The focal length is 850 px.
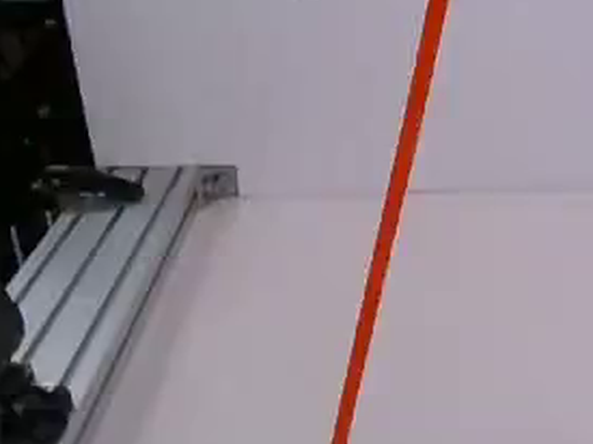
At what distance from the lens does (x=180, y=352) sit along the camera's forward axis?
67.8 centimetres

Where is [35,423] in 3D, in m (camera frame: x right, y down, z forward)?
(-0.162, 0.126, 0.536)

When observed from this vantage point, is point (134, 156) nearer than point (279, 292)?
No

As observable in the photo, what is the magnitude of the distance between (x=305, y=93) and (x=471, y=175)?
19.2 cm

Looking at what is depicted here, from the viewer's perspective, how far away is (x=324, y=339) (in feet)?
2.234

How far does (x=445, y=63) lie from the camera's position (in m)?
0.819

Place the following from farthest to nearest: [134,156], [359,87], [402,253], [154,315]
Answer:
1. [134,156]
2. [359,87]
3. [402,253]
4. [154,315]

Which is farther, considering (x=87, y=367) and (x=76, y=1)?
(x=76, y=1)

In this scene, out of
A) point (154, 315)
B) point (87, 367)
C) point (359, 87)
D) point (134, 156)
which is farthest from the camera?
point (134, 156)

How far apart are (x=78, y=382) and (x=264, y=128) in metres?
0.361

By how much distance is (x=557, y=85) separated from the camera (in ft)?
2.682

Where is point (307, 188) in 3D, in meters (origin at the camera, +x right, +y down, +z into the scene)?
(0.012, -0.036, 0.898)

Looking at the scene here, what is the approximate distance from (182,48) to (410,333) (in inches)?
14.56

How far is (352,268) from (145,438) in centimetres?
25.6

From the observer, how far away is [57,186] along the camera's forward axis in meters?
0.846

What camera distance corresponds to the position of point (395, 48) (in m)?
0.817

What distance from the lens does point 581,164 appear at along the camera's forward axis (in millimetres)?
853

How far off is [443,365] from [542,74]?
33.2 centimetres

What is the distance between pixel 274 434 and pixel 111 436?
0.380ft

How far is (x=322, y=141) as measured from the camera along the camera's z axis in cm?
87.1

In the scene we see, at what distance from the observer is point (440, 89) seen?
831 mm

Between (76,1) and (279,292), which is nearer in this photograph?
(279,292)

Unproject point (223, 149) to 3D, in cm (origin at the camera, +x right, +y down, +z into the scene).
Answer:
(-7.6, -7.6, 88.8)
